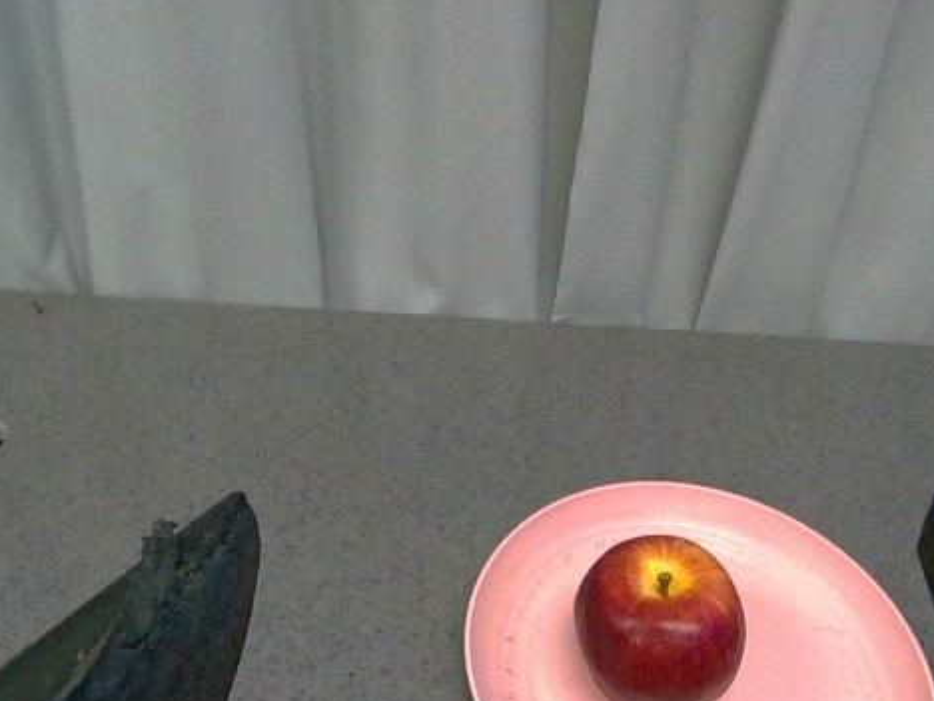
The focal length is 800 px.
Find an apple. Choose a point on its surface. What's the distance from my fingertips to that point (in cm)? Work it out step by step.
Where the fingertips would meet: at (587, 518), depth ≈ 10.2 cm
Apple: at (657, 602), depth ≈ 35.1 cm
Ahead = object depth − fingertip depth = 35.1 − 10.2 = 24.9 cm
Right of the fingertips ≈ 5.6 cm
Down from the fingertips ≈ 8.2 cm
Straight-line distance = √(ahead² + right² + down²) = √(24.9² + 5.6² + 8.2²) = 26.8 cm
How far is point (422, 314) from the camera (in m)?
0.713
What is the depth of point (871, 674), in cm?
39.9
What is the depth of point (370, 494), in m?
0.511
